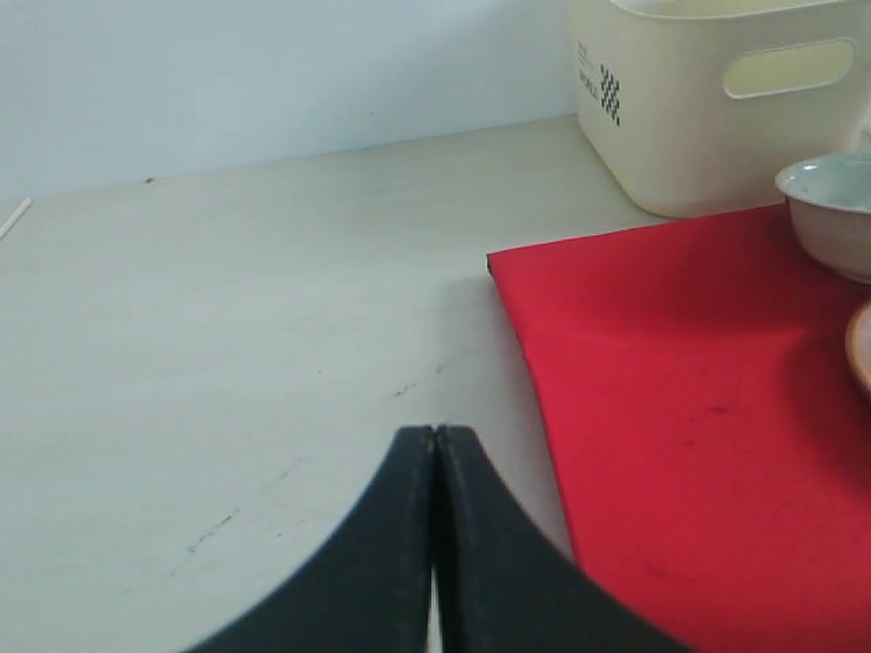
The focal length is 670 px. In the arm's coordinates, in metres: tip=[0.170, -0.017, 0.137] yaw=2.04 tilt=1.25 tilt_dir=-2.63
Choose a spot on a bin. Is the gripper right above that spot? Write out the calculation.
Bin: pixel (708, 95)
Where the gripper would land: below the image
Offset right in the image ≈ 0.157 m
Offset up in the image ≈ 0.326 m
Image right, in the arm's axes = (cos(yaw), sin(yaw)) = (cos(2.04), sin(2.04)) = (-0.452, 0.892)
Image up, in the arm's axes = (-sin(yaw), cos(yaw)) = (-0.892, -0.452)
Move = offset right · image right + offset up · image up = 0.157 · (-0.452, 0.892) + 0.326 · (-0.892, -0.452) = (-0.362, -0.007) m
Goal = tip + move = (0.170, -0.017) + (-0.362, -0.007) = (-0.192, -0.024) m
Distance to move = √((-0.362)² + (-0.007)²) = 0.362 m
Lined up (within 0.02 m)? 0.362 ≥ 0.02, so no
